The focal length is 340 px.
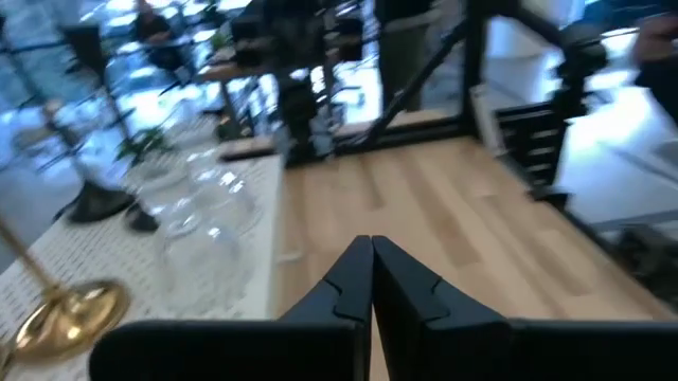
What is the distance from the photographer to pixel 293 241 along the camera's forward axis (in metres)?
0.524

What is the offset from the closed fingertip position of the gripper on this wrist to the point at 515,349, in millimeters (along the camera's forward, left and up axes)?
(-74, -8, 3)

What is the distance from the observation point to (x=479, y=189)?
579mm

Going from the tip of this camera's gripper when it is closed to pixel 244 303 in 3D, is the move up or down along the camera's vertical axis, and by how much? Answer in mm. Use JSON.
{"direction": "down", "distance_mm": 53}

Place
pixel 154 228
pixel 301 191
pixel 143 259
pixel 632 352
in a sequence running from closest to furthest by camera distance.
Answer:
1. pixel 632 352
2. pixel 143 259
3. pixel 154 228
4. pixel 301 191

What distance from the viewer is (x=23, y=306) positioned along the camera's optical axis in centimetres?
25.0

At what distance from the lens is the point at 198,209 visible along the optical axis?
234 millimetres

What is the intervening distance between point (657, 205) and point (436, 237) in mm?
1822

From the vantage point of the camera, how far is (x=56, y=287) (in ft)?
0.718

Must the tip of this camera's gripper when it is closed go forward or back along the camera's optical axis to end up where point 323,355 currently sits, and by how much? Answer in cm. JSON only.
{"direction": "back", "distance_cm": 7.4}

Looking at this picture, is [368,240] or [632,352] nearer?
[632,352]

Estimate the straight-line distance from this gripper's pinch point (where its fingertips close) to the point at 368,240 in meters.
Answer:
0.009

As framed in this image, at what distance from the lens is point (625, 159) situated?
80.58 inches

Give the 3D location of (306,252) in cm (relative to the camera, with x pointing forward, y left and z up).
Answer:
(50.1, 5.0, -8.4)

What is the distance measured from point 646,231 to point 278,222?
0.394 m

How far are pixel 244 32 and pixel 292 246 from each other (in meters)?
0.308

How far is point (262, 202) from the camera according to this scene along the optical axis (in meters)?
0.333

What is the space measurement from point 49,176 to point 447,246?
12.913 ft

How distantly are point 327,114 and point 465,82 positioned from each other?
289 mm

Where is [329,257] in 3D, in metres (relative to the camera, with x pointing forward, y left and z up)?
(0.484, 0.016, -0.089)

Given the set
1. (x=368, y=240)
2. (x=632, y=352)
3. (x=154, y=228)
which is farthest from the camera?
(x=154, y=228)

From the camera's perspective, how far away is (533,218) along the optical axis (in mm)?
498

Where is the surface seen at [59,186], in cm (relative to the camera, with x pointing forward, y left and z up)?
(291.7, 241.8, 6.8)

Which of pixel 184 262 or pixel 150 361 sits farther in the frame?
pixel 184 262

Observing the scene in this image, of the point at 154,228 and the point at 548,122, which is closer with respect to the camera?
the point at 154,228

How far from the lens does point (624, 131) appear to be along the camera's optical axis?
2247mm

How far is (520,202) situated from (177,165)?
50.1 cm
